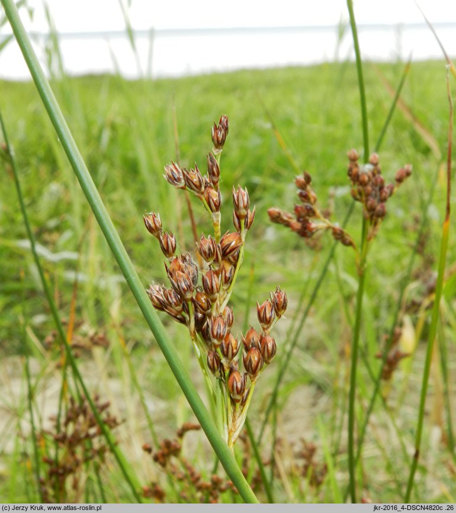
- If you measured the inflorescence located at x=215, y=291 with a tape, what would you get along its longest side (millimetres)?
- 43 millimetres
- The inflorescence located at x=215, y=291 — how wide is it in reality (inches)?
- 0.7 inches
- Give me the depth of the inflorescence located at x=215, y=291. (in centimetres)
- 10.9 centimetres
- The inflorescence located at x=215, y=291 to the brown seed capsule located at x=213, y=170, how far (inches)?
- 0.6 inches
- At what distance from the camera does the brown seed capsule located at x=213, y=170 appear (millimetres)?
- 111 millimetres
